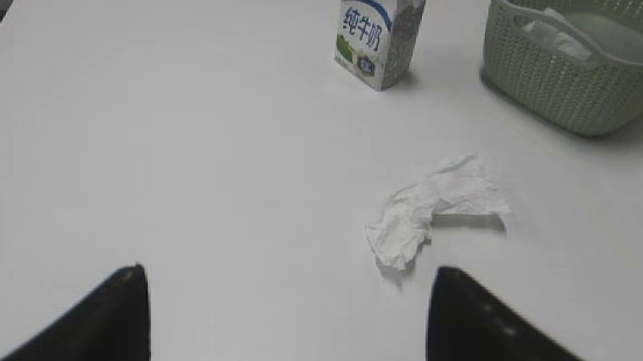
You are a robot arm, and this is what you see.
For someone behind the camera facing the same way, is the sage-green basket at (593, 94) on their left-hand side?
no

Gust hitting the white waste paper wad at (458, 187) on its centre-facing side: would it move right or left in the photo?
right

